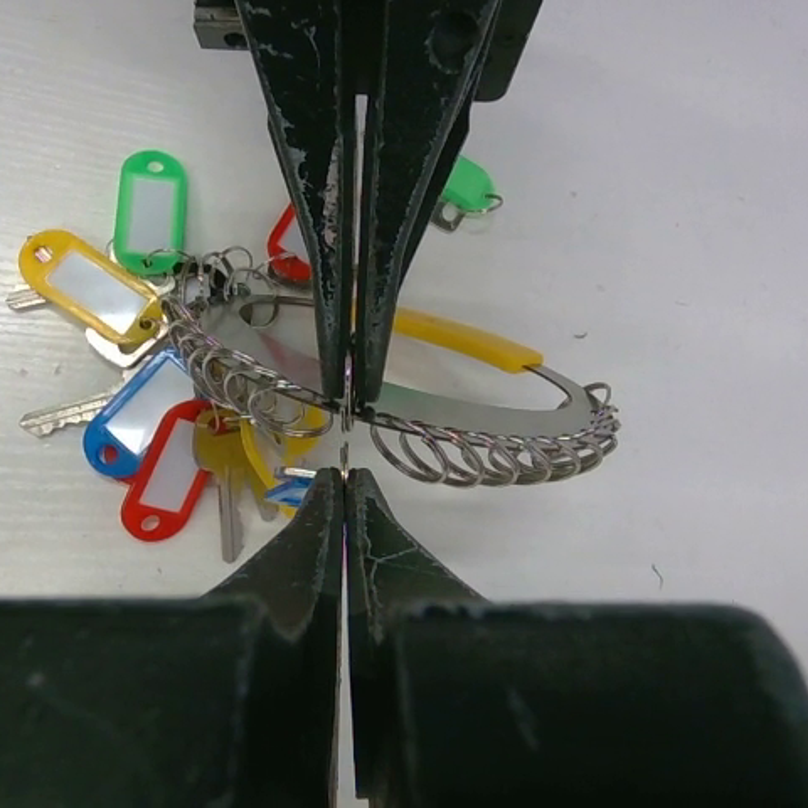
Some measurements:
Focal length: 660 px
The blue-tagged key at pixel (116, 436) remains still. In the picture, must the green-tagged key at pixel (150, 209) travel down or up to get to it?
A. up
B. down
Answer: B
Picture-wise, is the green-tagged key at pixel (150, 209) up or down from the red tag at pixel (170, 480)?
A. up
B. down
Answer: A
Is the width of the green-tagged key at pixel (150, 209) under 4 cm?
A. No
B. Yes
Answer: B
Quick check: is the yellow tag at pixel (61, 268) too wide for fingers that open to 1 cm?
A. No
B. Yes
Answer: B
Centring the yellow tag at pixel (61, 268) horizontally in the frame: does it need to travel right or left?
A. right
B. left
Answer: A
